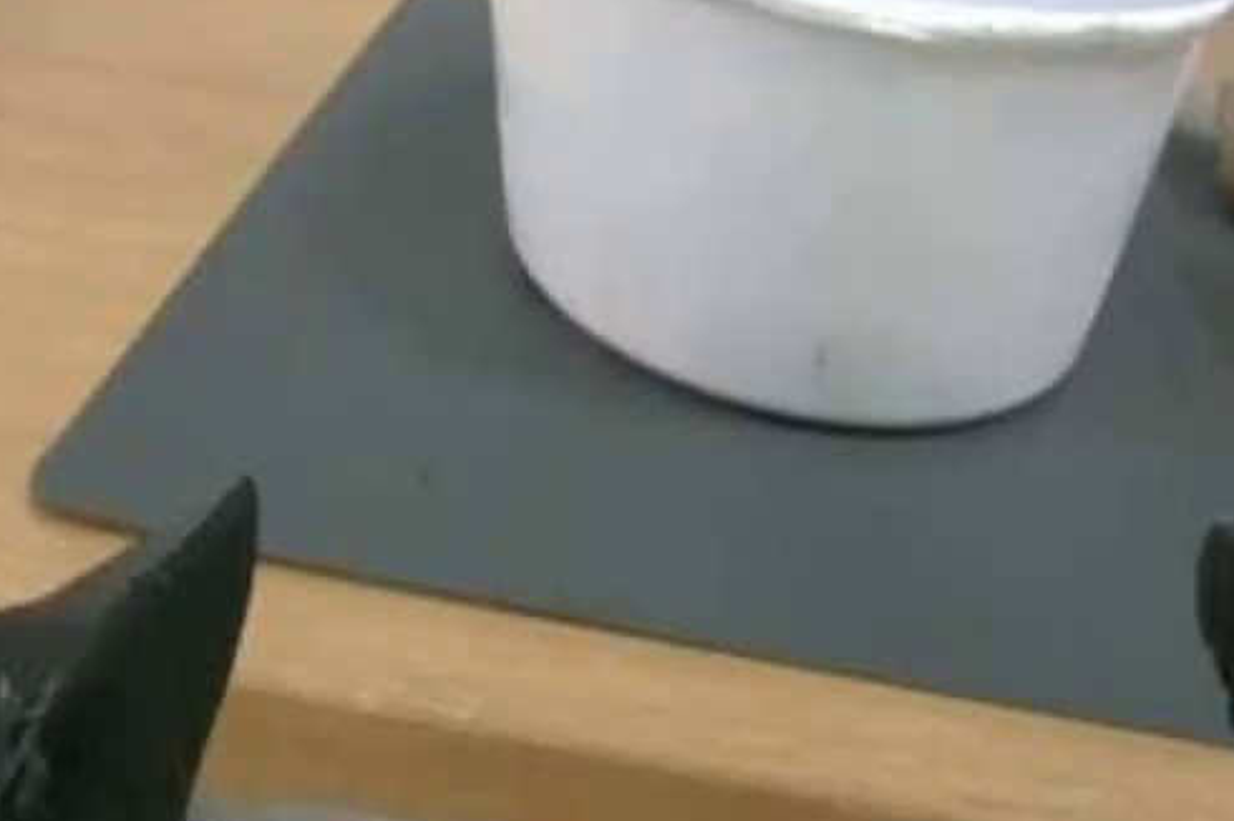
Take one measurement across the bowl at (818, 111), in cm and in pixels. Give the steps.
Real span ≈ 18.2 cm
Edge pixels: (492, 21), (1143, 202)
Apparent span = √((1143 − 492)² + (202 − 21)²) = 676 px
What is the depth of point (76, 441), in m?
0.299
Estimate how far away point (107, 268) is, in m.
0.364
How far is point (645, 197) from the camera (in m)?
0.312
